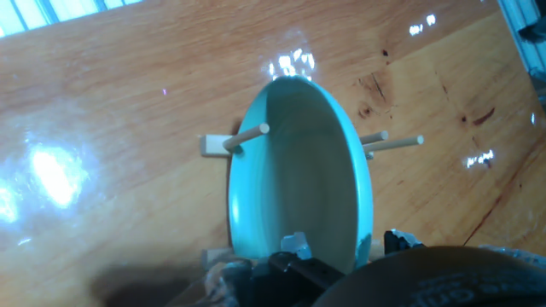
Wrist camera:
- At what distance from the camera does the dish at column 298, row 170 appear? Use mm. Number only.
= 337
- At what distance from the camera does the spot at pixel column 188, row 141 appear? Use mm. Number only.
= 390
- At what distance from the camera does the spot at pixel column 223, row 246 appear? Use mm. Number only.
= 391
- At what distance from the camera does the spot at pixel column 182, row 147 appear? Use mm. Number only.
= 386
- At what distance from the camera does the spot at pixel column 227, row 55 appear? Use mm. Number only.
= 423
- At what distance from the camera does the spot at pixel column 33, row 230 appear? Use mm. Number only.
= 321
